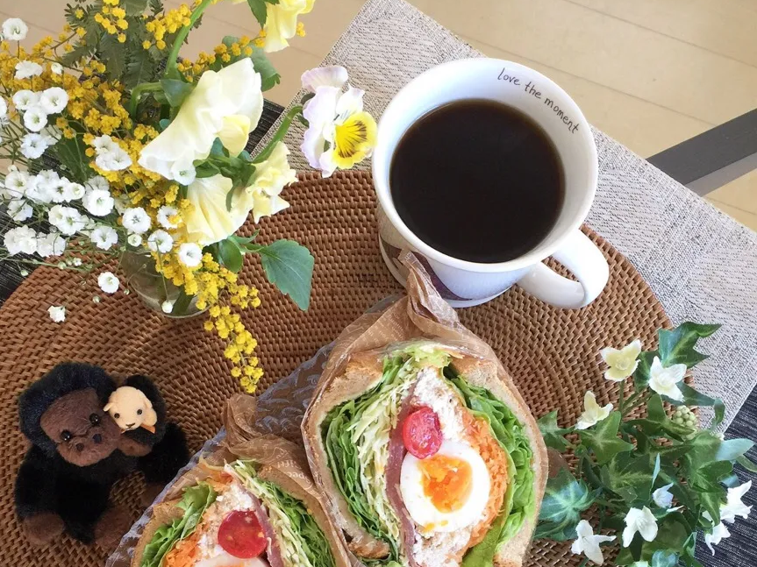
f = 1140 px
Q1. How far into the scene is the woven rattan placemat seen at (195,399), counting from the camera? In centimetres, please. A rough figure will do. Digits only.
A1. 54

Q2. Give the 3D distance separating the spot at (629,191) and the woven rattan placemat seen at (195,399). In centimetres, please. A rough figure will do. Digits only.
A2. 25

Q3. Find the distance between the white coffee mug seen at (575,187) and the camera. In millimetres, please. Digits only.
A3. 477

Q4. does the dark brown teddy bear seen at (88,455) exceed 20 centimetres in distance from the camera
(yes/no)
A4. yes

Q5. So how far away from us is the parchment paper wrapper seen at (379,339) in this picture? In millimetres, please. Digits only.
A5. 501

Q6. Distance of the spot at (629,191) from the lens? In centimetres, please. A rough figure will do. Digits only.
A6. 59

